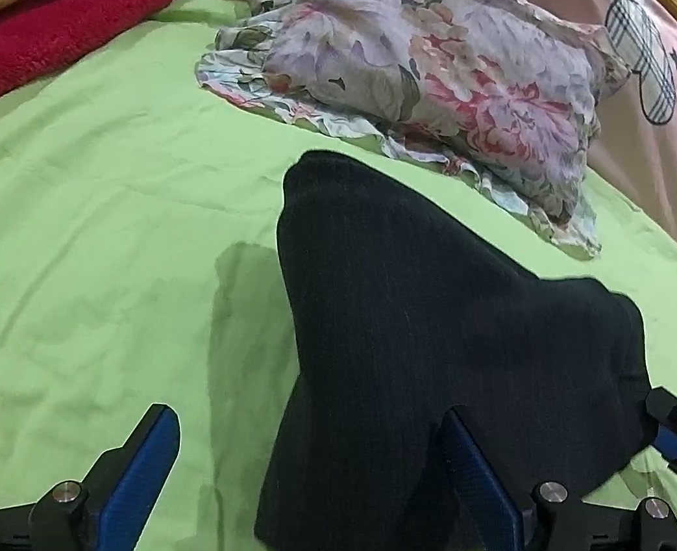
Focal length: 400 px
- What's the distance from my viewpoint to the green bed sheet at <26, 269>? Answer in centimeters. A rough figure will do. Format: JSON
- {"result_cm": 15}
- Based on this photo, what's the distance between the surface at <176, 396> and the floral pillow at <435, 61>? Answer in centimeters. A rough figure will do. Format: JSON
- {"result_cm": 37}
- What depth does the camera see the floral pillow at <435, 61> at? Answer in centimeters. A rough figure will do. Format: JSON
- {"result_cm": 35}
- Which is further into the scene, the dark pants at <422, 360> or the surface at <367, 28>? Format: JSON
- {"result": "surface at <367, 28>"}
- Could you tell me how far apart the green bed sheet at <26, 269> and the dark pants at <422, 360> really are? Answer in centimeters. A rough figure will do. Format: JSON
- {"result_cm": 19}
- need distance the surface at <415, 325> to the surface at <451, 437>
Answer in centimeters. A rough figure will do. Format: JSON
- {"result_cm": 5}
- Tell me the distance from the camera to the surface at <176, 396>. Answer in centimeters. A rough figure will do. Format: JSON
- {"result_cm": 16}
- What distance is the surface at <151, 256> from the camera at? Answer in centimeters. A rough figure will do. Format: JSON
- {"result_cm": 19}
